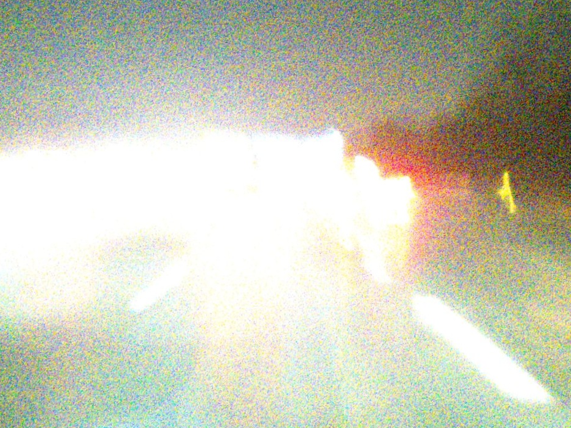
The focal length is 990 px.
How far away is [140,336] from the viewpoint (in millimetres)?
10199

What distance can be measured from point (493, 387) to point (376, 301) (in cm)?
557

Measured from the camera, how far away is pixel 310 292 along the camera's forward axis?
14137 mm

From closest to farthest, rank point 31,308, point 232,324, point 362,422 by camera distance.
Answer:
point 362,422, point 232,324, point 31,308

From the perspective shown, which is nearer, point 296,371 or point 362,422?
point 362,422

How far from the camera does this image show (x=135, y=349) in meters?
9.29

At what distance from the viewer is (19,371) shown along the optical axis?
818cm

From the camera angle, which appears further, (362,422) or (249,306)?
(249,306)

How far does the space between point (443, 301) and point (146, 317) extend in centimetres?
399

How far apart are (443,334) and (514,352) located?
134cm

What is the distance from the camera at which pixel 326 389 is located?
7.63m

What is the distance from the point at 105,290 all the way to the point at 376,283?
422 cm

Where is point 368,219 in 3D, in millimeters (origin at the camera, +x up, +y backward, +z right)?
(-200, -42356, 3578)

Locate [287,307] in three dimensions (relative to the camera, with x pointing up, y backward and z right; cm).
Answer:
(-113, -1262, 2)

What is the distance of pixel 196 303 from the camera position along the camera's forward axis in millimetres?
12715

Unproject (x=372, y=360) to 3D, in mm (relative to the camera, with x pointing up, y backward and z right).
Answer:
(-1227, -8709, 768)

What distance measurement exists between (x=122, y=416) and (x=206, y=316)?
16.8 ft

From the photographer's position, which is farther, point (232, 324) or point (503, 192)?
point (503, 192)

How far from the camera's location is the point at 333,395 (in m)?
7.33

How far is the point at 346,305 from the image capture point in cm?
1278

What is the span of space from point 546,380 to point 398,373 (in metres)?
1.18

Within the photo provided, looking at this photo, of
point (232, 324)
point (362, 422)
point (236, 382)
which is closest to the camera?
point (362, 422)

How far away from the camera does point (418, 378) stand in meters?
8.00
